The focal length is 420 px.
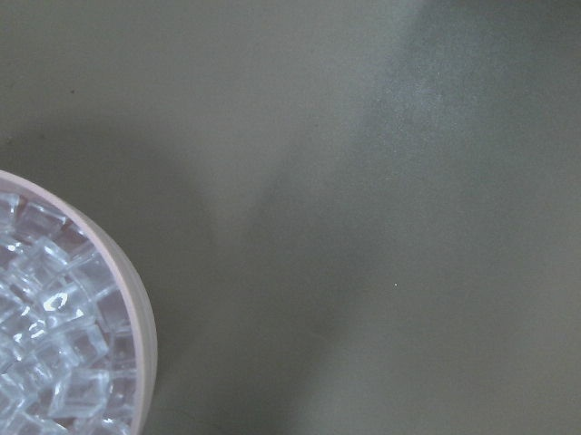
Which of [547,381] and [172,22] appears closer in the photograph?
[547,381]

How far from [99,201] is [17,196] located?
0.207 feet

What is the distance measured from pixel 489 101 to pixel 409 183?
0.079m

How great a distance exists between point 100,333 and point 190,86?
0.173m

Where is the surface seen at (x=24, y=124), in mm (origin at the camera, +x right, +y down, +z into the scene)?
(-192, -66, 300)

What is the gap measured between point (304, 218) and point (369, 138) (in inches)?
2.81

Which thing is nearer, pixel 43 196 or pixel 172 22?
pixel 43 196

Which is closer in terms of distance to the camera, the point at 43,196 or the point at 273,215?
the point at 43,196

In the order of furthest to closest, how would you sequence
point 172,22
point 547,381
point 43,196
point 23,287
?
point 172,22, point 547,381, point 23,287, point 43,196

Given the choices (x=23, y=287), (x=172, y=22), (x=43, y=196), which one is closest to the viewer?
(x=43, y=196)

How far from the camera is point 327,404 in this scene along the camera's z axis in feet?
0.898

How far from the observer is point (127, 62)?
0.985ft

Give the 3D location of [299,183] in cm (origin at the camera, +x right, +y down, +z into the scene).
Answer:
(0.5, -2.2, 28.7)

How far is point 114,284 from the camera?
203mm

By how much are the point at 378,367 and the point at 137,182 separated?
8.08 inches

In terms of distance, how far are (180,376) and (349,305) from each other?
12.2cm

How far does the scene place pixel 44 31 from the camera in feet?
1.002

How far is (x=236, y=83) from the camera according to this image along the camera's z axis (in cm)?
29.5

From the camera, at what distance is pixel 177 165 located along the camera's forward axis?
29.2cm

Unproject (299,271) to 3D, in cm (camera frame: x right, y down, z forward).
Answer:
(0.5, 3.7, 28.2)

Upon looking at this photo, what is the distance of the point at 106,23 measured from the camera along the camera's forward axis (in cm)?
30.4

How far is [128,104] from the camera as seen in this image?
29.7 centimetres

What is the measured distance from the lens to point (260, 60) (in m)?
0.296
